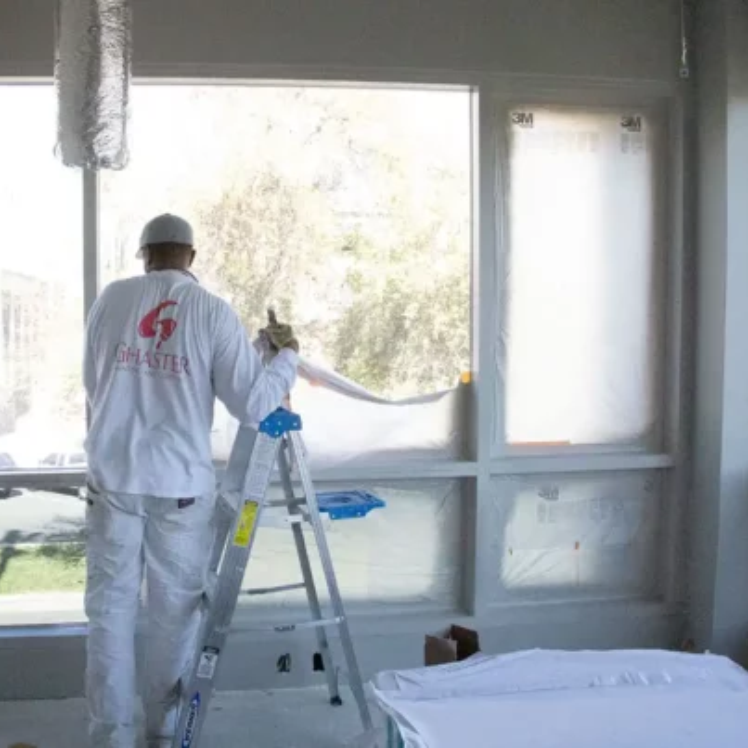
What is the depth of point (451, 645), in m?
2.51
